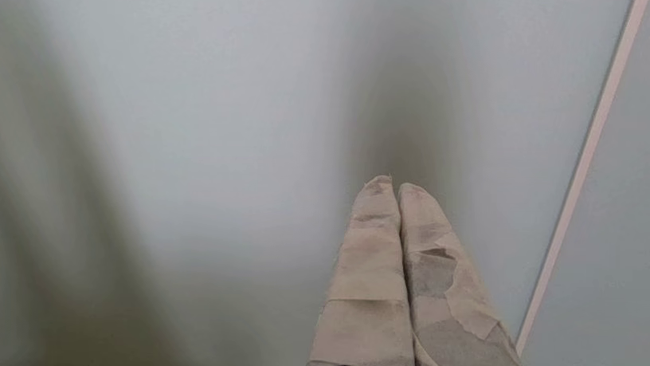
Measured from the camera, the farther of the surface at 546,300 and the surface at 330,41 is the surface at 546,300.
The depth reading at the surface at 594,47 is 17.3 in.
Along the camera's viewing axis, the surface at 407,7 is 17.3 in out.
